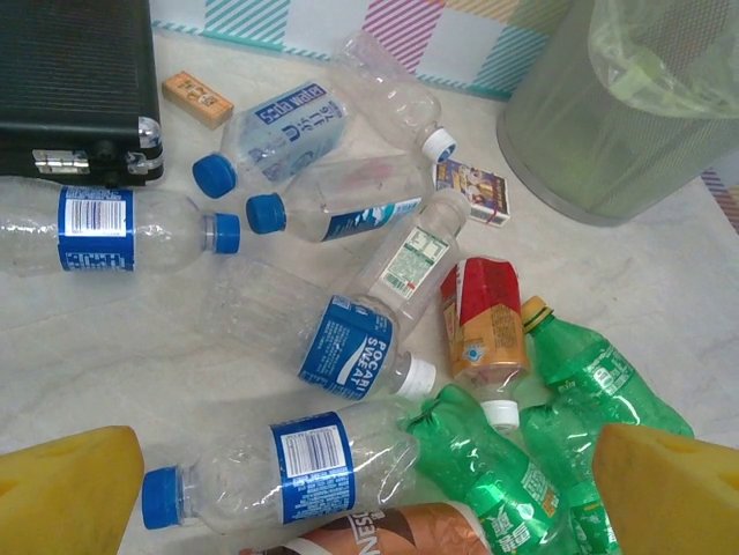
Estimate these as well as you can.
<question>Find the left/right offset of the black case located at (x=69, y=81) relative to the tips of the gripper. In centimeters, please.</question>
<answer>Left: 20.5 centimeters.</answer>
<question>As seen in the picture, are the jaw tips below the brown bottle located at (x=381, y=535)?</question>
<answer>Nope.</answer>
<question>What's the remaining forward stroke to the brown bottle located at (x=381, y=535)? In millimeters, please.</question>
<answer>91 millimeters.</answer>
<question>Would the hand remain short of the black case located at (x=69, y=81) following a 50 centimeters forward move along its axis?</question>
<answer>Nope.</answer>
